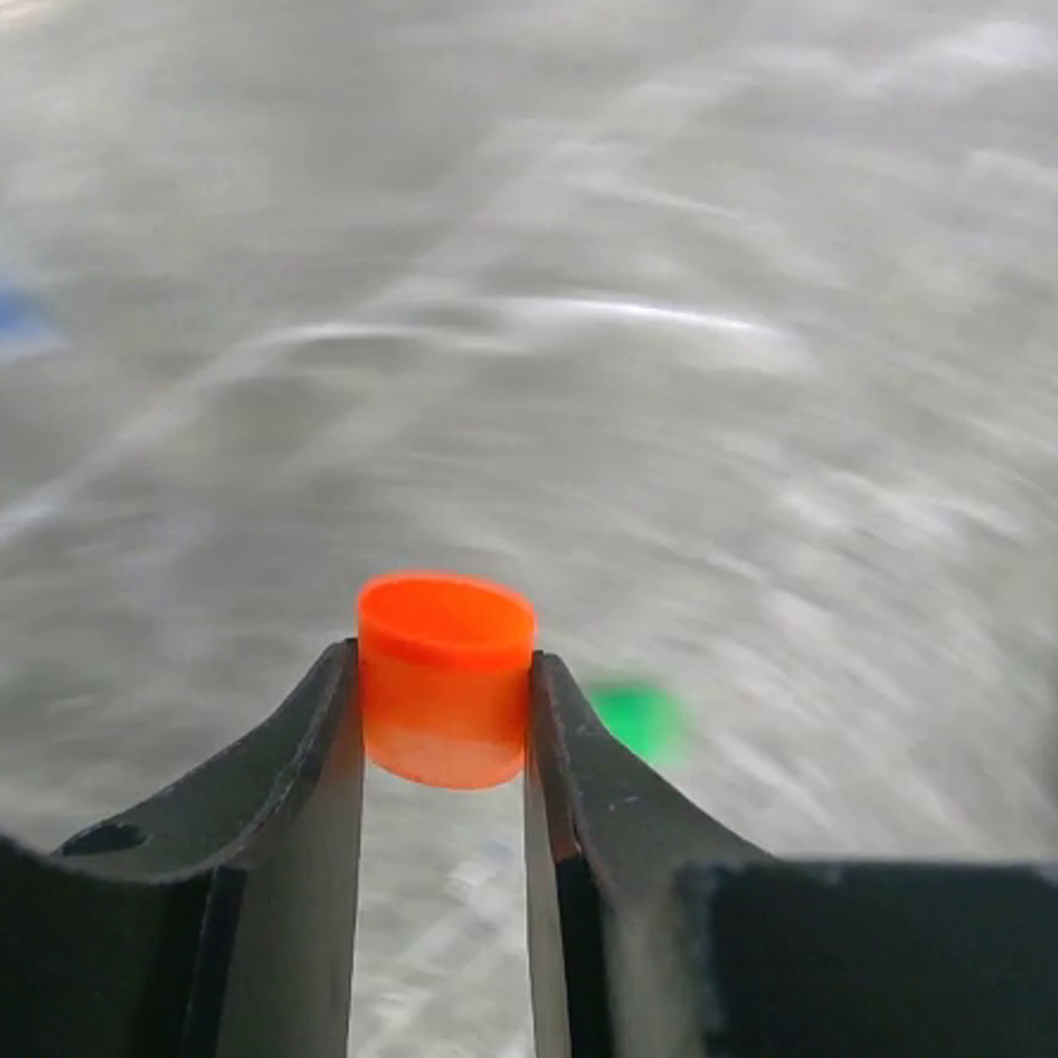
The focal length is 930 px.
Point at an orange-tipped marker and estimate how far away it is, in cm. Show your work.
Location: (444, 639)
Opposite edges: (447, 575), (447, 786)
Size in the image = 786 - 575 = 211 px
Actual size ≈ 3.3 cm
Depth = focal length × actual size / size in the image = 930 × 3.3 / 211 = 14.5 cm
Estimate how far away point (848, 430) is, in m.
0.316
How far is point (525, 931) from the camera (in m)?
0.333
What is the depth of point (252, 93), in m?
0.185
